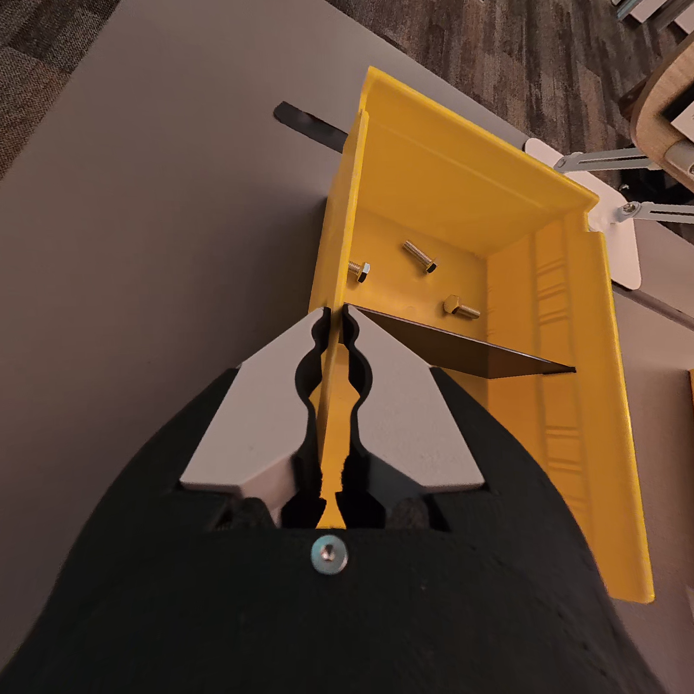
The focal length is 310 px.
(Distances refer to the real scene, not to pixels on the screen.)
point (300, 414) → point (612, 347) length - 0.246 m.
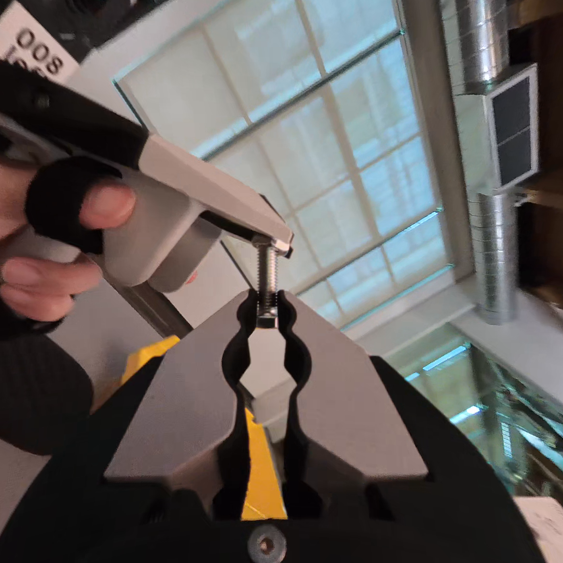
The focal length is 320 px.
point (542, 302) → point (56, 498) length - 4.167 m.
